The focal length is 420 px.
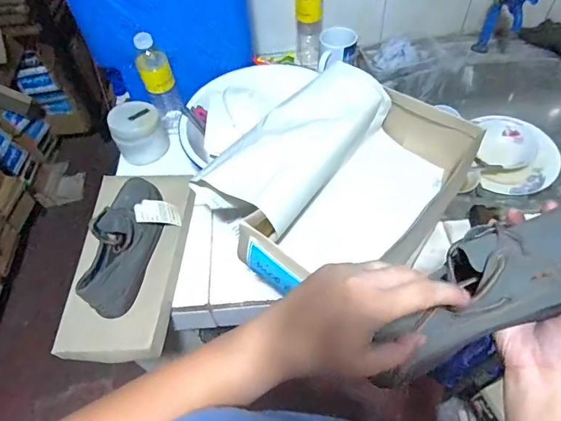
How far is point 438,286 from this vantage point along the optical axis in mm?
283

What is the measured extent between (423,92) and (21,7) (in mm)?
1519

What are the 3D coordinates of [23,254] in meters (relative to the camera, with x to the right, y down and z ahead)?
(-1.000, 0.170, 1.609)

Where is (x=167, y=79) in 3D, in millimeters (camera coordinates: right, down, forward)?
(-219, -253, 805)

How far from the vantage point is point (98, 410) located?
32.1 cm

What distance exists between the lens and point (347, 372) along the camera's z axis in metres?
0.304

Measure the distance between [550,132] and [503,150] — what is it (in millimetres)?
157

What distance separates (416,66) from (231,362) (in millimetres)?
906

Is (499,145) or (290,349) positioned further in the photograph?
(499,145)

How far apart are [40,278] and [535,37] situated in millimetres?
1823

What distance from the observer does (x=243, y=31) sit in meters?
0.826

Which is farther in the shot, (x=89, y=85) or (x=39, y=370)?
(x=89, y=85)

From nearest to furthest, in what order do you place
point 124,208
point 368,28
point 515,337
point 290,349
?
point 290,349 → point 515,337 → point 124,208 → point 368,28

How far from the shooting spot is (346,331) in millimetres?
293

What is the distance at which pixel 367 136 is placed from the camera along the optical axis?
0.665 m

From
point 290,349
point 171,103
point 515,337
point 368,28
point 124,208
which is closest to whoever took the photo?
point 290,349

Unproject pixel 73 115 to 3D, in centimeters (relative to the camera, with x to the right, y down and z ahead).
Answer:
(-102.0, -46.8, 204.5)

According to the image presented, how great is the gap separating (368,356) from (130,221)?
1.612ft

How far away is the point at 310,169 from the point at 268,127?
0.318 feet

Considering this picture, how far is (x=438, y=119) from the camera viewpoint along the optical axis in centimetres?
60.2

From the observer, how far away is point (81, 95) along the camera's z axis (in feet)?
6.684

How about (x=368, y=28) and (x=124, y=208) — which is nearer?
(x=124, y=208)

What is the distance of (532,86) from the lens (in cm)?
104.3
